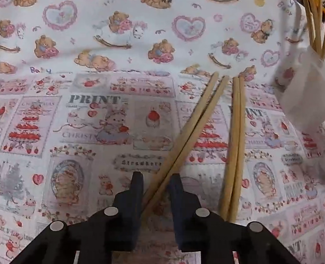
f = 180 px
<question>Check whether the distance from the camera to the cloth located at (39,113) exceeds 10 inches.</question>
<answer>no</answer>
<question>what depth is the spot at (157,73) at
Answer in inches.</question>
<answer>8.3 inches</answer>
<question>Give the depth of the spot at (47,33) relative to the camera. Answer in inches.</question>
<answer>5.3 inches</answer>
<question>How far does the camera sit from the spot at (257,27)? Answer in inches.</question>
<answer>6.5 inches</answer>
<question>Which one is less deep in the scene, the spot at (214,138) or the spot at (216,202)?</question>
<answer>the spot at (216,202)</answer>
<question>Does the spot at (230,112) or the spot at (253,75) sit farther from the camera?</question>
<answer>the spot at (253,75)</answer>
